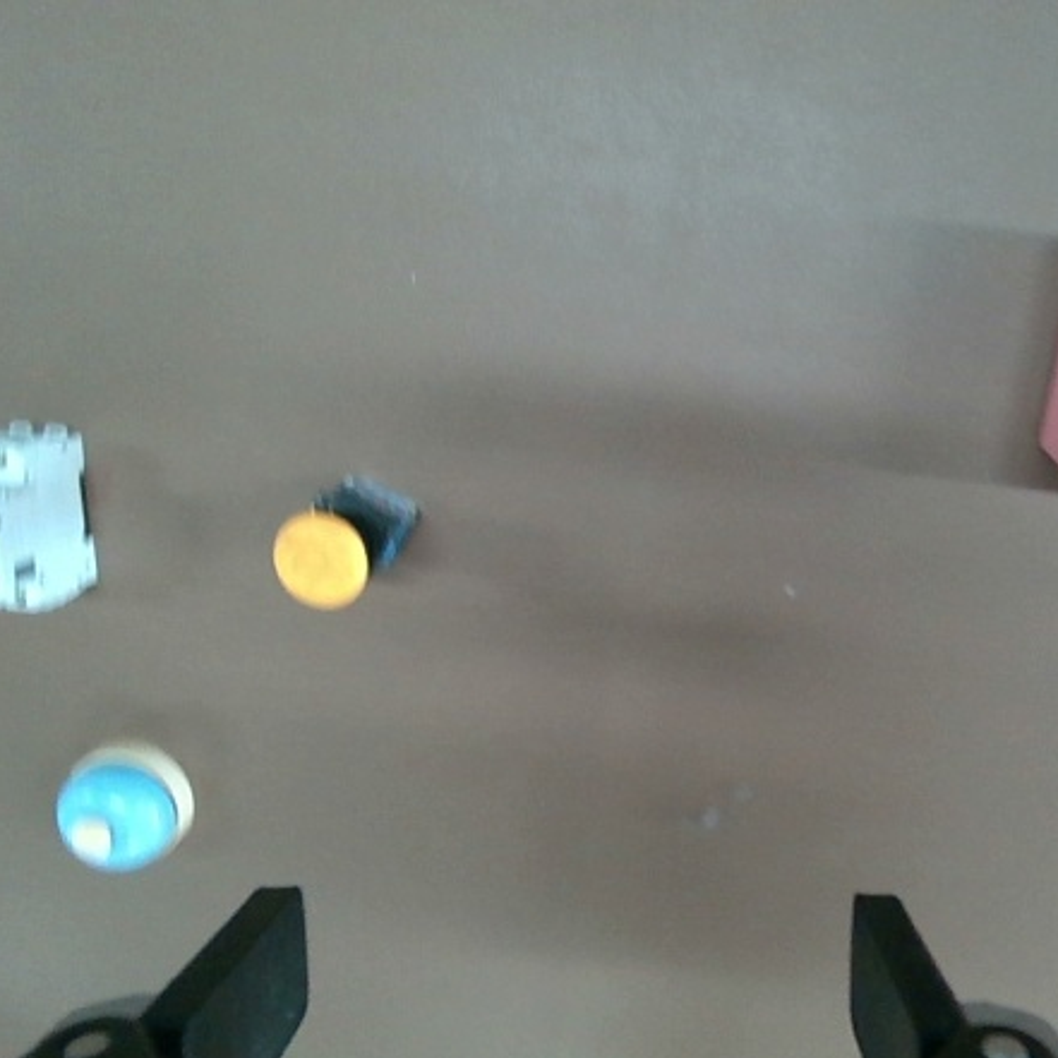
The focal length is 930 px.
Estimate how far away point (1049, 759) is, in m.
0.48
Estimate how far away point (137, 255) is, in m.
0.42
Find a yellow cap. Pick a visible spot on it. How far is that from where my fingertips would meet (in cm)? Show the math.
Where the fingertips would meet: at (587, 917), depth ≈ 16.4 cm
Yellow cap: at (320, 550), depth ≈ 38.2 cm
Ahead = object depth − fingertip depth = 38.2 − 16.4 = 21.8 cm
Right of the fingertips ≈ -12.5 cm
Down from the fingertips ≈ -7.2 cm
Total distance = √(ahead² + right² + down²) = √(21.8² + (-12.5)² + (-7.2)²) = 26.1 cm
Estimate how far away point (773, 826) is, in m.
0.50
